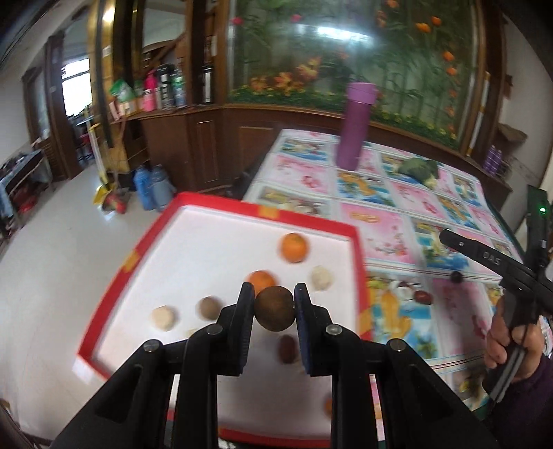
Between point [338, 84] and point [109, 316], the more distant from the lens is point [338, 84].
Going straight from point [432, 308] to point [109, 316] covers 39.5cm.
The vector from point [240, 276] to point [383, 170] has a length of 49.4cm.
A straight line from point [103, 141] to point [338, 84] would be 206.2cm long.
